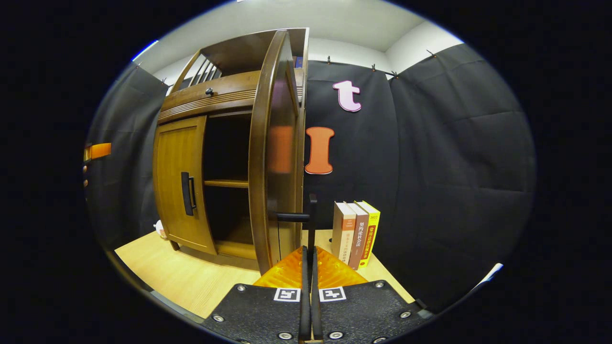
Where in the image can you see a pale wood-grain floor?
(191, 277)

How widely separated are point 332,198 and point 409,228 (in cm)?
60.4

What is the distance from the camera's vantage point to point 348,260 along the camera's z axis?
0.502 m

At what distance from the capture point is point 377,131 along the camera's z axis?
96.8cm

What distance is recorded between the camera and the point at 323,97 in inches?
36.88

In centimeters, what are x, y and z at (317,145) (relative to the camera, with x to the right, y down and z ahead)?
(6.2, -21.0, 93.8)

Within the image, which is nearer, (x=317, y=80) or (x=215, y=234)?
(x=215, y=234)

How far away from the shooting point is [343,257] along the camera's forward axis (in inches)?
19.76

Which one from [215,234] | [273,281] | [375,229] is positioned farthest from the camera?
[215,234]

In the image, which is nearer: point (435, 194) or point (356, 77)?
point (435, 194)

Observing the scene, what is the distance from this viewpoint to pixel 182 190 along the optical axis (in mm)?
362

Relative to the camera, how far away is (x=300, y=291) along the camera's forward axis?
62 millimetres

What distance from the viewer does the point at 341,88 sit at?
93.8cm

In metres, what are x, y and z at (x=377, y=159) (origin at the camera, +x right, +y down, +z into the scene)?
(0.484, -0.127, 0.976)

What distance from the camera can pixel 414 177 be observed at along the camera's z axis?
843 millimetres

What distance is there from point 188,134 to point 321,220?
93.9cm

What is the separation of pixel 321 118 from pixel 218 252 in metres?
1.006

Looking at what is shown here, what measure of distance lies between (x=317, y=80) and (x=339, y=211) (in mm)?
1019
